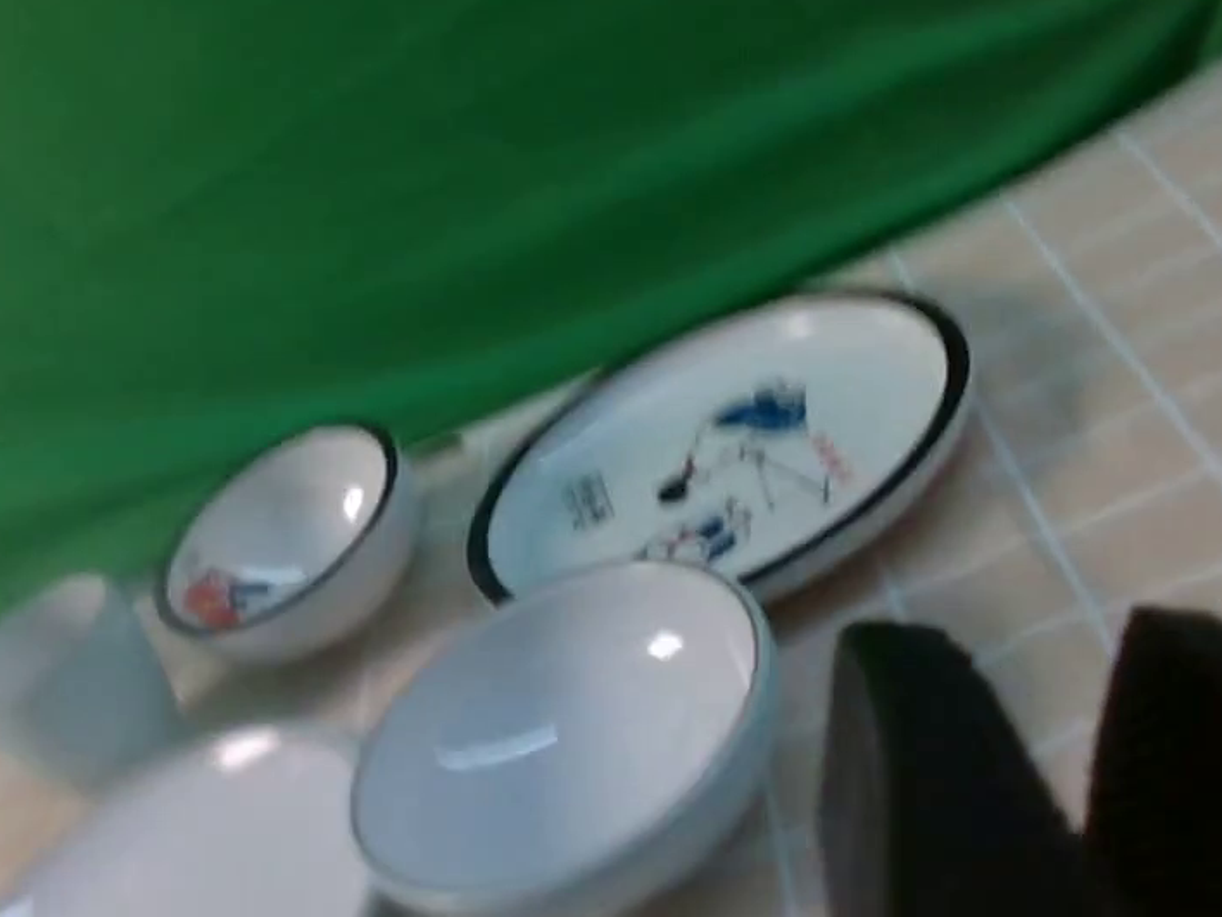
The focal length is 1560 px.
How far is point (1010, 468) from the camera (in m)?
0.49
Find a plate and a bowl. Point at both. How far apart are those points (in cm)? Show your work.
Plate: pixel (737, 456), depth ≈ 57.3 cm
Bowl: pixel (568, 750), depth ≈ 46.2 cm
Offset across the image ≈ 10.4 cm
Depth offset = 57.3 − 46.2 = 11.1 cm
Total distance = √(offset across the image² + depth offset²) = √(10.4² + 11.1²) = 15.2 cm
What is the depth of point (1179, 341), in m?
0.50
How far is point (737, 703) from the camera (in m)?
0.41
